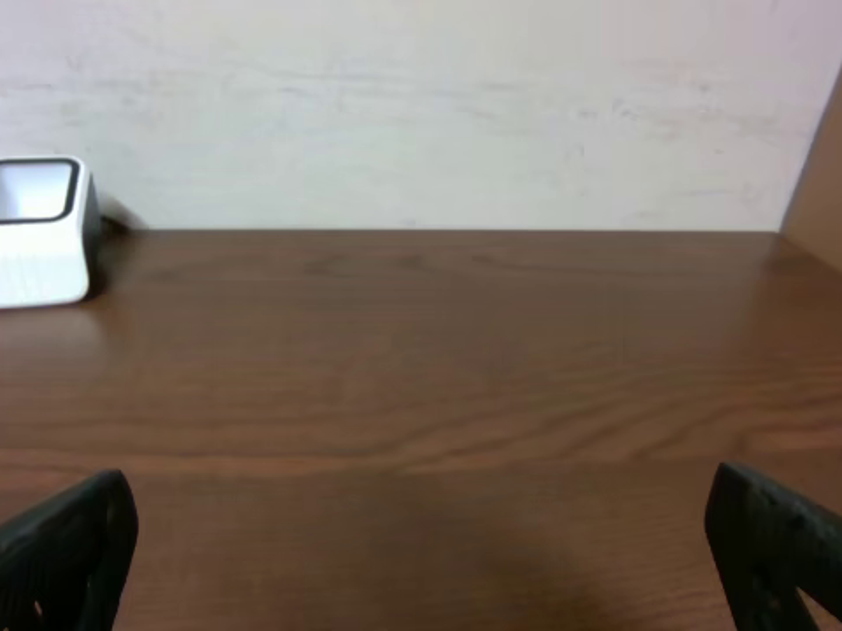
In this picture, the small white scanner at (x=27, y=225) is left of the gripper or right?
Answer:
Left
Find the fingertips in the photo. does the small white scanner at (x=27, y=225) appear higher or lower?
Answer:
Higher
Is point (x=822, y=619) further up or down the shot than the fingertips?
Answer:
Down
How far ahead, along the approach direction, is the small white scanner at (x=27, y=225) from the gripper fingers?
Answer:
337 millimeters
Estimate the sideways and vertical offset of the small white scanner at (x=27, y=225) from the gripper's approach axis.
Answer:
289 millimeters to the left, 44 millimeters down
